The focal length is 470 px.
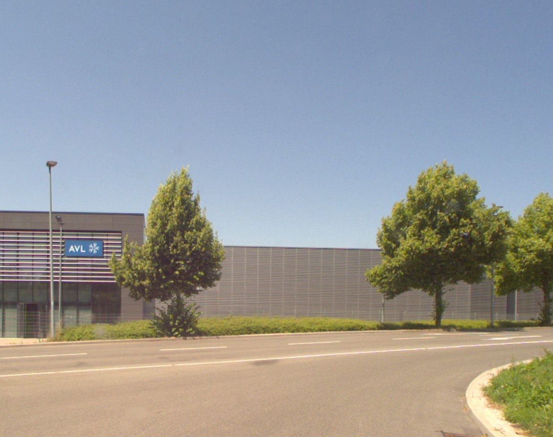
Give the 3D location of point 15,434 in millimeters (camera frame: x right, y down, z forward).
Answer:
(-3392, 2722, 5166)

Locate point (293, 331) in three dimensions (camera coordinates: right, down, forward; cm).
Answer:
(105, 716, 3044)

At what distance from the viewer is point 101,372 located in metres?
11.3

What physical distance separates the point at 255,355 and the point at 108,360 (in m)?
5.14

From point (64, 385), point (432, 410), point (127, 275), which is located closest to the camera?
point (432, 410)

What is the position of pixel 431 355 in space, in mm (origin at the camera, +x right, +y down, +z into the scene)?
(5275, 4760, 17102)

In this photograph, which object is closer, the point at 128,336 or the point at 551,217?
the point at 128,336

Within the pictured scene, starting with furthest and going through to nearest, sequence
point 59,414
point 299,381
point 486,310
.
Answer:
point 486,310 > point 299,381 > point 59,414

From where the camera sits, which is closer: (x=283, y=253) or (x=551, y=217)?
(x=551, y=217)

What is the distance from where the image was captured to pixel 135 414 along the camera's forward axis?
6.59 meters

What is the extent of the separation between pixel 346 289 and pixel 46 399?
41.5m

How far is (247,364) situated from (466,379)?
5680mm

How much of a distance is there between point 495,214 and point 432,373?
2101cm

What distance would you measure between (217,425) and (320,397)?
3.30 m

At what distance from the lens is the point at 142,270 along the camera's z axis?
2189 centimetres

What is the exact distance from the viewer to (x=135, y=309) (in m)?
40.9

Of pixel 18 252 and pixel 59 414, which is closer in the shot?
pixel 59 414

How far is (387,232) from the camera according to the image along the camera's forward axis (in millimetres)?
32738

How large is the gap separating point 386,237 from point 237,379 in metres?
23.6

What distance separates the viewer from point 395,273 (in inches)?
1248

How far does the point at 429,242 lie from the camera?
29.9 meters

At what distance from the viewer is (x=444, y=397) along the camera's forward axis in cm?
969

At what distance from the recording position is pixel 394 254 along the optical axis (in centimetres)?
3305
